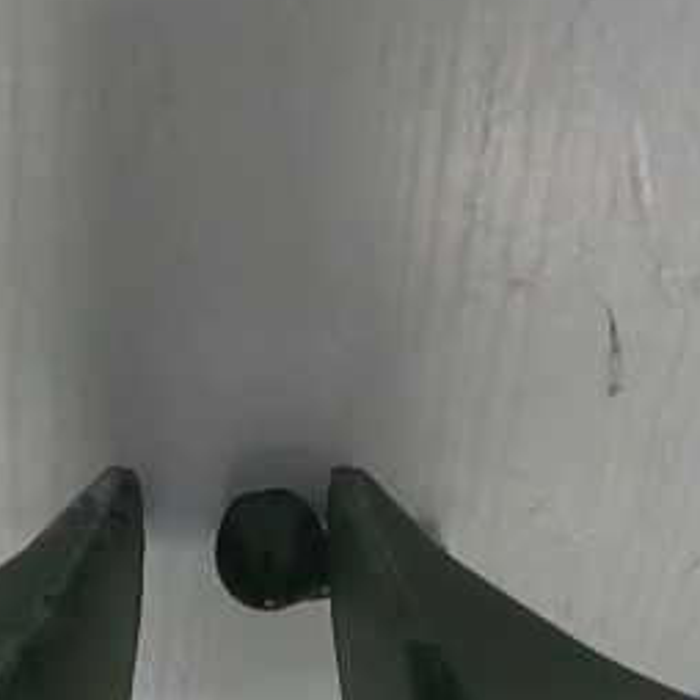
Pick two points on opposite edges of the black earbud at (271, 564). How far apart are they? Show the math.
True span ≈ 1.7 cm
Edge pixels: (271, 489), (271, 610)
Span in the image = 610 - 489 = 121 px
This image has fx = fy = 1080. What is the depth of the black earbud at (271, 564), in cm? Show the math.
Distance = focal length × true span / span in the image = 1080 × 1.7 / 121 = 15.2 cm
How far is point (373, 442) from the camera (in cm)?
15.1
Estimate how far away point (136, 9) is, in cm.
13.0
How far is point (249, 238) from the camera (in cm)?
14.0
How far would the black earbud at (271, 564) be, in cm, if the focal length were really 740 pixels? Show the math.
Distance = focal length × true span / span in the image = 740 × 1.7 / 121 = 10.4 cm
